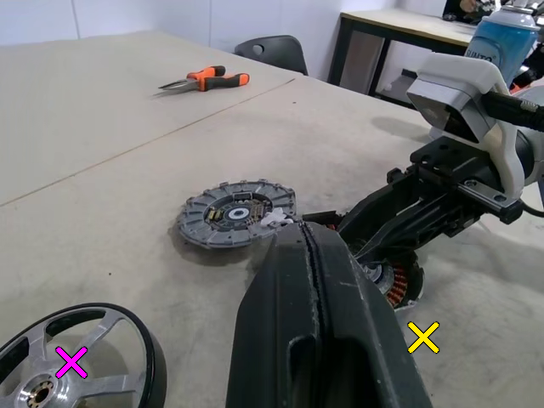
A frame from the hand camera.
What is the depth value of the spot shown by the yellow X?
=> 20.7 cm
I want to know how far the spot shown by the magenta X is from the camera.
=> 13.7 cm
